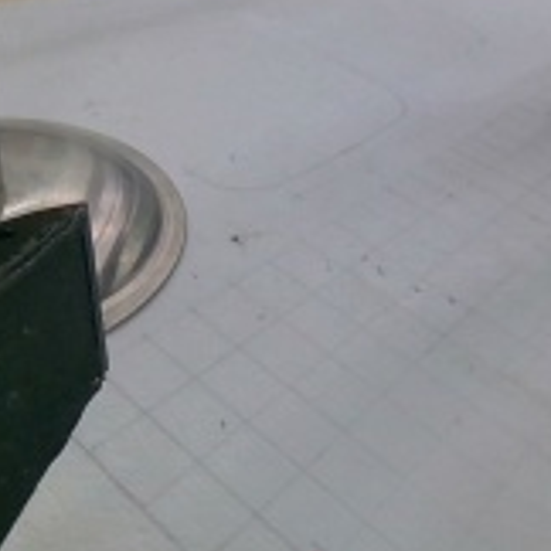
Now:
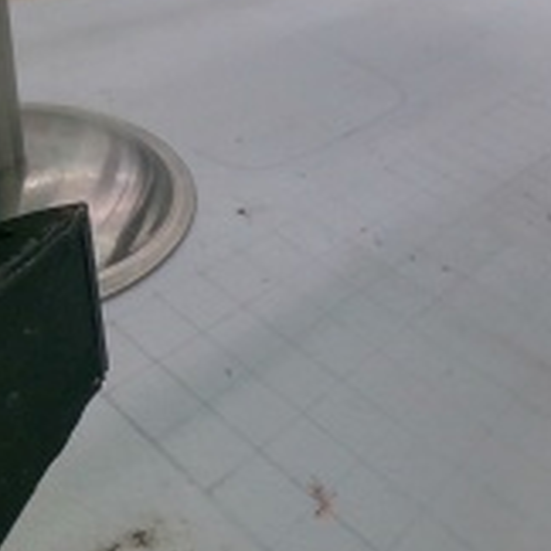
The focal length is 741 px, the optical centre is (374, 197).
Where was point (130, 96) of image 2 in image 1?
[117, 110]
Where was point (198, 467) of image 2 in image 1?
[192, 537]
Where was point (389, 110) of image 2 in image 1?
[388, 122]
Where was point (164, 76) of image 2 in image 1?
[153, 87]
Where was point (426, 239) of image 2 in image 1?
[431, 267]
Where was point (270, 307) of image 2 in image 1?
[267, 348]
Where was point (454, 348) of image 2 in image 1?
[462, 391]
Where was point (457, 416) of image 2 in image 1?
[468, 470]
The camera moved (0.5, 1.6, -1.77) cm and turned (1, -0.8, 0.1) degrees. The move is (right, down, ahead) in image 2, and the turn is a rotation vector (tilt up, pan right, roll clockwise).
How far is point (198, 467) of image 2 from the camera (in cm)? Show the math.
Same point in image 1: (192, 537)
Lens distortion: small
Without the rotation = (192, 537) rotated by (-1, 0.8, -0.1) degrees = (202, 552)
Shift in y = 552 - 467 = 85 px
Pixels from centre = 552 - 197 = 355 px
Depth = (focal length * move down - pixels from centre * move ahead) / shift = (741 * 1.6 - 355 * (-1.77)) / 85 = (1185.6 - (-628.35)) / 85 = 1813.95 / 85 = 21.3 cm
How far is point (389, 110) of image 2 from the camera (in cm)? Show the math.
Same point in image 1: (388, 122)
Lens distortion: small
Without the rotation = (388, 122) rotated by (-1, 0.8, -0.1) degrees = (398, 135)
Shift in y = 135 - 110 = 25 px
Pixels from centre = 135 - 197 = -62 px
Depth = (focal length * move down - pixels from centre * move ahead) / shift = (741 * 1.6 - (-62) * (-1.77)) / 25 = (1185.6 - 109.74) / 25 = 1075.86 / 25 = 43.0 cm
